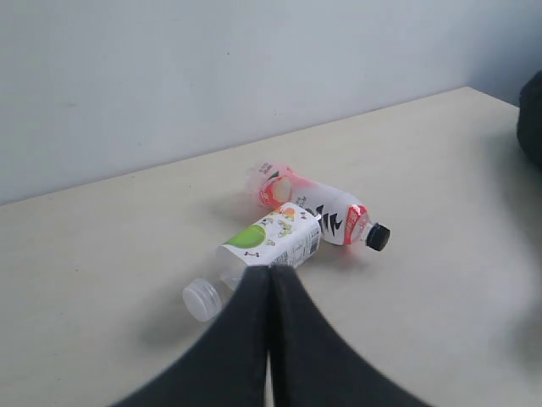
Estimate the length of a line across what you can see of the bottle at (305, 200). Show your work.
Real span ≈ 20.6 cm
Opposite edges: (248, 172), (386, 241)
Span in pixels = √((386 - 248)² + (241 - 172)²) = 154 px
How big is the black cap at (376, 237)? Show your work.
Real span ≈ 2.8 cm
Opposite edges: (372, 247), (383, 226)
Span in pixels = √((383 - 372)² + (247 - 226)²) = 24 px
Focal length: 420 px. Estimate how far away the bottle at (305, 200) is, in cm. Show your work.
Distance from the camera = focal length × real span / span in pixels = 420 × 20.6 / 154 = 56.2 cm
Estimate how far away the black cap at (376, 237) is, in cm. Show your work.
Distance from the camera = focal length × real span / span in pixels = 420 × 2.8 / 24 = 49.0 cm
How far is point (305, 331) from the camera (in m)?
0.08
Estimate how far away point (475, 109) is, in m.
0.89
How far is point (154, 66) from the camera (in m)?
0.59
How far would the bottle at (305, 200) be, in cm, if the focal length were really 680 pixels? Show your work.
Distance from the camera = focal length × real span / span in pixels = 680 × 20.6 / 154 = 91.0 cm
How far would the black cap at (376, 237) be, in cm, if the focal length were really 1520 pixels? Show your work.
Distance from the camera = focal length × real span / span in pixels = 1520 × 2.8 / 24 = 177.3 cm
